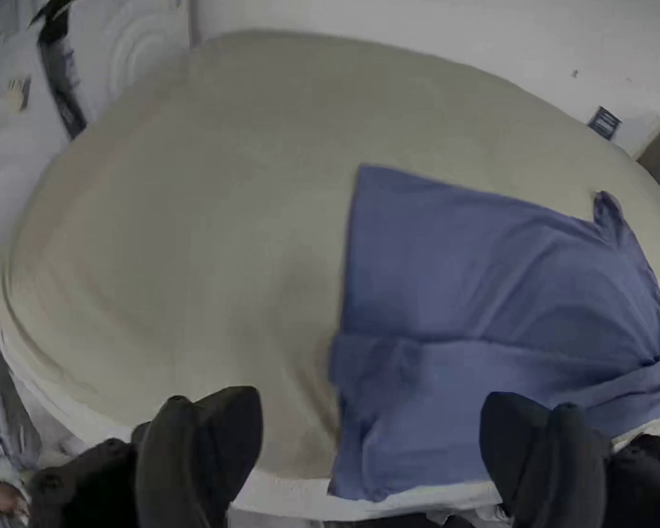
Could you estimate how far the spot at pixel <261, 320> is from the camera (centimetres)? Approximately 22.9 cm.
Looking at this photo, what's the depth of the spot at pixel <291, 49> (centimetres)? Its depth is about 63.2 cm.
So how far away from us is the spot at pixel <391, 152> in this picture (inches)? Approximately 13.9 in.
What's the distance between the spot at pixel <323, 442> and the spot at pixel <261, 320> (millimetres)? Looks like 115 mm.
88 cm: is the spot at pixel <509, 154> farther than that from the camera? No
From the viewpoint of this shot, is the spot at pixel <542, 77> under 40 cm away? No
